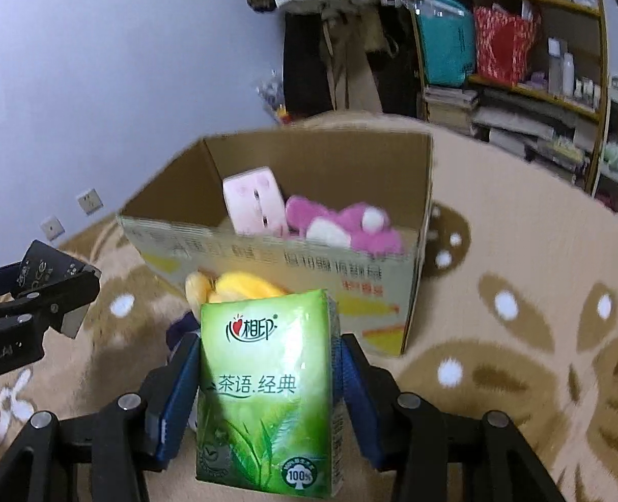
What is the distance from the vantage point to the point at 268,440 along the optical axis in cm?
8.9

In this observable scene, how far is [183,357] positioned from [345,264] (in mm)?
98

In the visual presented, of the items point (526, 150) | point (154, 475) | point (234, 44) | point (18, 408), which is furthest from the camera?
point (234, 44)

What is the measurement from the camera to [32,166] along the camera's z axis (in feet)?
2.731

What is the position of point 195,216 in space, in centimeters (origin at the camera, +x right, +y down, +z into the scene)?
(-12.5, -3.9, 33.4)

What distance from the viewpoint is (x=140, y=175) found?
1.142 meters

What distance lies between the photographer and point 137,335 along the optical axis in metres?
0.275

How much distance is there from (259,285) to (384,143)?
0.162m

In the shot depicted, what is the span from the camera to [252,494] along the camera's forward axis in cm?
16.3

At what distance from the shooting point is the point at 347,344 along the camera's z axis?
0.109 metres

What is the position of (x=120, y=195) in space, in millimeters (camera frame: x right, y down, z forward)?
(-772, -238, 1126)

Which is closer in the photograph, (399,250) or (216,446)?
(216,446)

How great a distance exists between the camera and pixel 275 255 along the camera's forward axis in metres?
0.182

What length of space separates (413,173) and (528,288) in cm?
15.3

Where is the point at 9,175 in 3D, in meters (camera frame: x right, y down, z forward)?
(-1.140, -0.314, 0.775)

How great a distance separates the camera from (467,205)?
0.335m

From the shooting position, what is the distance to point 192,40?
98.7cm

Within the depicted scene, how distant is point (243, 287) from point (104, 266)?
0.989 ft

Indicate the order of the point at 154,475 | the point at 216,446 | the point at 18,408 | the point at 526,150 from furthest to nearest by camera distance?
the point at 526,150 > the point at 18,408 > the point at 154,475 > the point at 216,446

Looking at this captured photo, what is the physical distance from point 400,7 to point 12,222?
1786mm

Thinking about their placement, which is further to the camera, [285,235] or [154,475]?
[285,235]

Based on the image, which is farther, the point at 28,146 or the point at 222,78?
the point at 222,78
